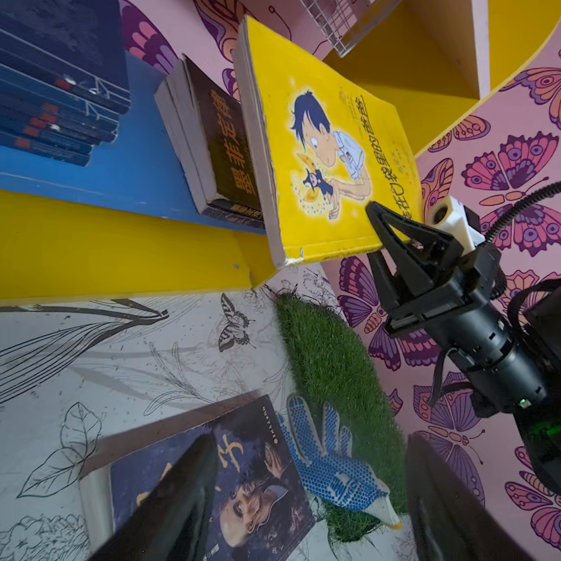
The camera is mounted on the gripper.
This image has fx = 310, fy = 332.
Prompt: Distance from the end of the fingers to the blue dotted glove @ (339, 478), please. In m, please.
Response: 0.356 m

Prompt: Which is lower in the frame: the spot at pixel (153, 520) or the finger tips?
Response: the spot at pixel (153, 520)

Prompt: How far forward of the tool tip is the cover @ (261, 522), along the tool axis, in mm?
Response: 118 mm

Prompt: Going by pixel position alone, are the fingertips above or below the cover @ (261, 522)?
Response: above

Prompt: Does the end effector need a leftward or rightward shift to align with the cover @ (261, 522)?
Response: left

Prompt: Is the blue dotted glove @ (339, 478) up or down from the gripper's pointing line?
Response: down

